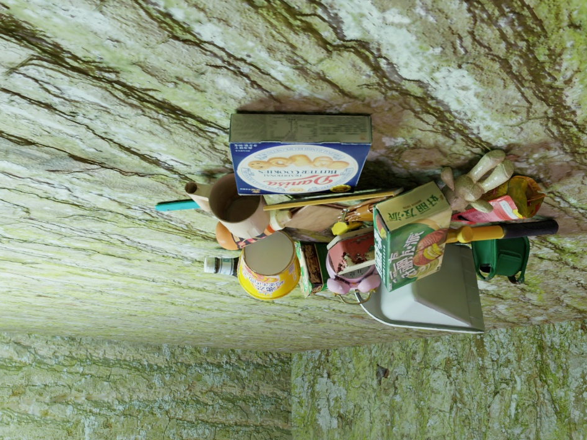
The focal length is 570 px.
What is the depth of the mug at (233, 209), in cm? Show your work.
Edges: (189, 181), (255, 236)
Real size across the view ≈ 14.0 cm
Size in pixels = √((255 − 189)² + (236 − 181)²) = 86 px
Depth = focal length × real size / size in pixels = 570 × 14.0 / 86 = 92.8 cm
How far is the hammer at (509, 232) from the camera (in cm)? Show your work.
Edges: (447, 236), (558, 226)
Real size across the view ≈ 22.0 cm
Size in pixels = √((558 − 447)² + (236 − 226)²) = 111 px
Depth = focal length × real size / size in pixels = 570 × 22.0 / 111 = 113.0 cm
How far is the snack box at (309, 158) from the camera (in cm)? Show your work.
Edges: (229, 145), (371, 145)
Real size across the view ≈ 19.9 cm
Size in pixels = 371 − 229 = 142 px
Depth = focal length × real size / size in pixels = 570 × 19.9 / 142 = 79.9 cm
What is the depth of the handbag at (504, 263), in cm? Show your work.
Edges: (472, 251), (529, 251)
Real size across the view ≈ 12.4 cm
Size in pixels = 529 − 472 = 57 px
Depth = focal length × real size / size in pixels = 570 × 12.4 / 57 = 124.0 cm
